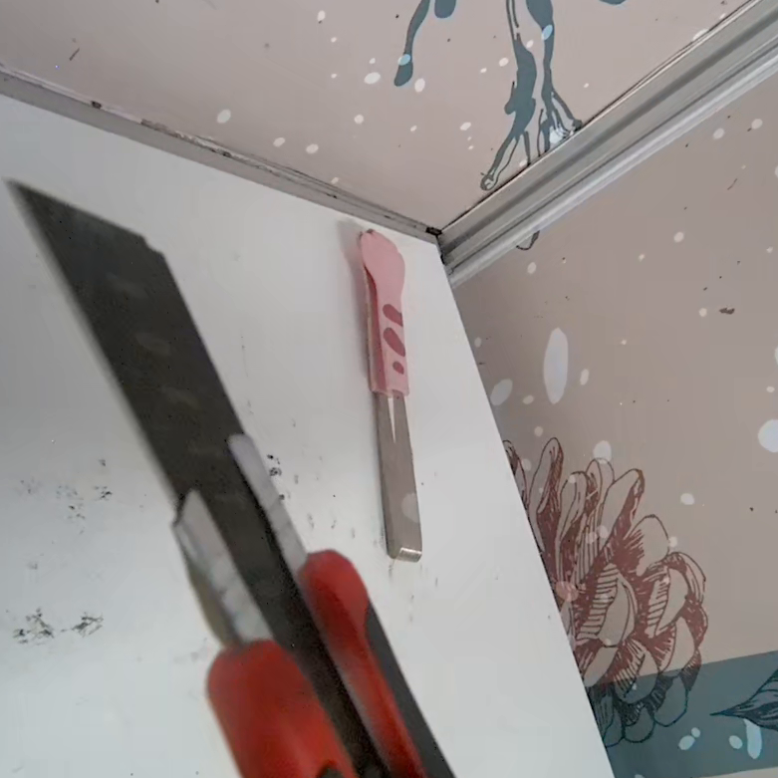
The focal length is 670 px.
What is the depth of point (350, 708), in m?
0.10
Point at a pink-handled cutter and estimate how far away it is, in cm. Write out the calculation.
Pixel: (379, 254)
Opposite edges: (379, 234), (405, 559)
Apparent size = sqrt((405 - 379)^2 + (559 - 234)^2) = 326 px
True size: about 23.3 cm
Depth = focal length * true size / apparent size = 670 * 23.3 / 326 = 47.9 cm
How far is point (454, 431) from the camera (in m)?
0.54
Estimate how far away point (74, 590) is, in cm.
27.4
